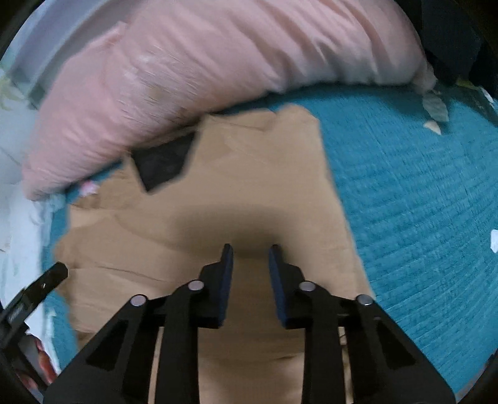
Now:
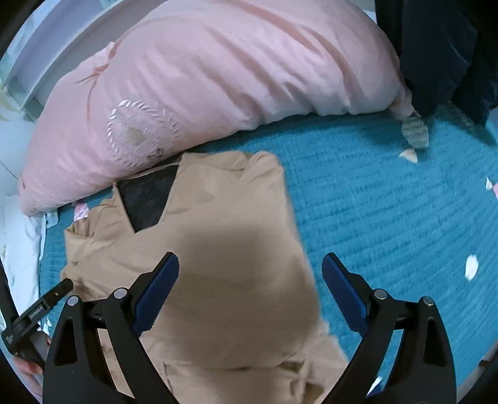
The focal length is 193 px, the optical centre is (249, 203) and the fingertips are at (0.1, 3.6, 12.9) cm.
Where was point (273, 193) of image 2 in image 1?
[310, 146]
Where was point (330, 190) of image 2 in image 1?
[364, 152]
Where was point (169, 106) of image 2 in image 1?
[197, 60]
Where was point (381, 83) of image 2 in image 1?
[405, 54]
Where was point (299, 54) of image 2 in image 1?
[331, 18]
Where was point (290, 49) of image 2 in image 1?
[322, 13]
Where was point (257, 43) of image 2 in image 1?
[291, 4]
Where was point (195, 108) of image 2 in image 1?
[225, 63]
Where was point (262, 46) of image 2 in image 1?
[295, 7]
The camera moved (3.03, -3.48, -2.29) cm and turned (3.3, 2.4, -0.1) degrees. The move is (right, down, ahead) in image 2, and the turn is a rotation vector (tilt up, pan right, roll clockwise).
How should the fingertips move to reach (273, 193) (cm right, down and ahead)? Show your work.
In image 1: (310, 146)
Lens distortion: too large to triangulate
Depth ≈ 21.7 cm
Right of the camera = (x − centre x) × depth / focal length = (273 − 249) × 21.7 / 193 = 2.7 cm
Down from the camera = (y − centre y) × depth / focal length = (193 − 203) × 21.7 / 193 = -1.1 cm
Offset = (right, down, depth) − fingertips = (2.7, -1.1, 21.7) − (0.1, 3.6, 12.9) = (2.6, -4.7, 8.8) cm
Between the fingers? no
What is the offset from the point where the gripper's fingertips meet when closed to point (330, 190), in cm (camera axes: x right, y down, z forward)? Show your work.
In image 1: (364, 152)
Lens distortion: too large to triangulate
Depth ≈ 23.9 cm
Right of the camera ≈ 10.7 cm
Down from the camera ≈ -1.8 cm
Offset = (right, down, depth) − fingertips = (10.7, -1.8, 23.9) − (0.1, 3.6, 12.9) = (10.6, -5.4, 11.0) cm
Between the fingers? no
